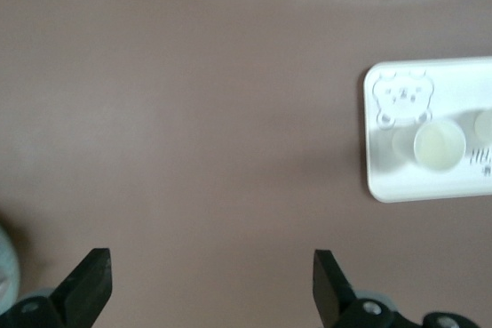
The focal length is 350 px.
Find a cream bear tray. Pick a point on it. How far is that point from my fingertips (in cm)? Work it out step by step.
Where the fingertips would meet: pixel (212, 268), depth ≈ 16.4 cm
Cream bear tray: pixel (409, 94), depth ≈ 55.9 cm
Ahead = object depth − fingertip depth = 55.9 − 16.4 = 39.5 cm
Right of the fingertips ≈ 29.8 cm
Down from the fingertips ≈ -13.3 cm
Total distance = √(ahead² + right² + down²) = √(39.5² + 29.8² + (-13.3)²) = 51.2 cm
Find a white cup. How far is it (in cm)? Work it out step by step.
Location: (435, 145)
Edges: (424, 124), (435, 169)
Span in the image = √((435 − 424)² + (169 − 124)²) = 46 px
Physical span ≈ 7.2 cm
Depth = focal length × physical span ÷ span in the image = 350 × 7.2 ÷ 46 = 54.8 cm
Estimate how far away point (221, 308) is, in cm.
56.5
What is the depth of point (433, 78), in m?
0.560
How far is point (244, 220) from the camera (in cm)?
56.0
